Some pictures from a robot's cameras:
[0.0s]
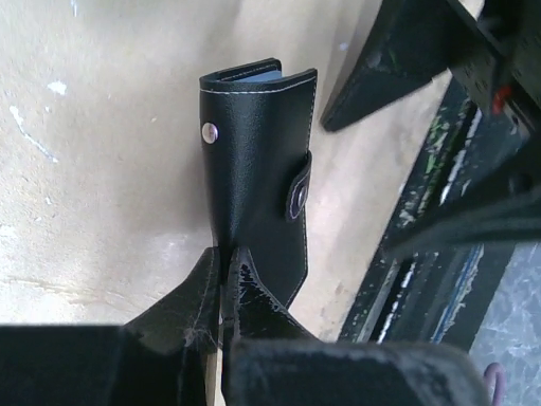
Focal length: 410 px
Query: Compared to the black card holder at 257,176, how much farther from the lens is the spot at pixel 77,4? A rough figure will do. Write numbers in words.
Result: four centimetres
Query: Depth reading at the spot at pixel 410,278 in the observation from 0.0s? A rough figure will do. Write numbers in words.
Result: thirty-three centimetres
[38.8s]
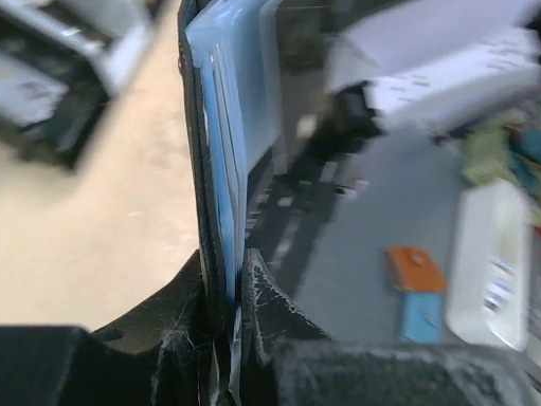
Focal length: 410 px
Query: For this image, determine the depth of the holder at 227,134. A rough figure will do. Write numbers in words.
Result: ten centimetres
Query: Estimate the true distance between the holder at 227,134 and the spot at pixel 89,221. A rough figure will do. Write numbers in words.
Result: forty-one centimetres
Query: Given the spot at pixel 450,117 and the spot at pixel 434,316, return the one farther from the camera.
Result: the spot at pixel 450,117
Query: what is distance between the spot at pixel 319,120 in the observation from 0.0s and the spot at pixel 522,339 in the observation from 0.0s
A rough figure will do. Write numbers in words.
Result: thirty-three centimetres
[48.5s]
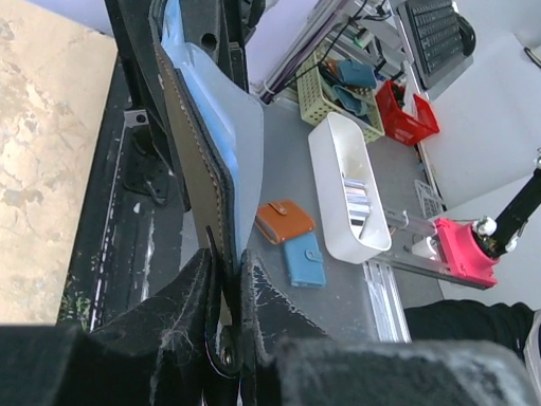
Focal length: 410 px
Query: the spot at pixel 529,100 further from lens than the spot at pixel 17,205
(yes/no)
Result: yes
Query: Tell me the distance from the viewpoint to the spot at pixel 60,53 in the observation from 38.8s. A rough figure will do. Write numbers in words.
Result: forty-five centimetres
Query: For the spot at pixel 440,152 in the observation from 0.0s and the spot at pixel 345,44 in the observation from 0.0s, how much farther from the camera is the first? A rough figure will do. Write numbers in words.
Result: seven centimetres
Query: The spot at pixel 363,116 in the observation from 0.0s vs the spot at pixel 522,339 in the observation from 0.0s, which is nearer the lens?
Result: the spot at pixel 363,116 in the observation from 0.0s
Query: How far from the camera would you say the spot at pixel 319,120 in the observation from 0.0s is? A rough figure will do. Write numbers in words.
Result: twenty-six centimetres
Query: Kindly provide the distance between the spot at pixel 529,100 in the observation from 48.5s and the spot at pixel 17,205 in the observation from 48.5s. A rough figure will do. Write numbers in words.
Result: two hundred ninety-five centimetres
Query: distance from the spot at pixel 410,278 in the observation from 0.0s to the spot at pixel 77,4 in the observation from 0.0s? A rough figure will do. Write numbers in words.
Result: twenty-nine centimetres
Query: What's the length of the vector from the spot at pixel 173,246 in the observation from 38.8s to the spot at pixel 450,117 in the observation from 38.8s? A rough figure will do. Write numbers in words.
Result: sixty-eight centimetres
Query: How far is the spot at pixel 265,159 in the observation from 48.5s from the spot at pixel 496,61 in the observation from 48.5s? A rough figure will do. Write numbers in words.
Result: two hundred seventy-four centimetres
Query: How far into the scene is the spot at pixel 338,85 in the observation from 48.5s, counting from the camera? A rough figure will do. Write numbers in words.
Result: one hundred five centimetres
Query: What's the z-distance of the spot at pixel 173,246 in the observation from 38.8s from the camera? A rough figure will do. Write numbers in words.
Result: fifty-one centimetres
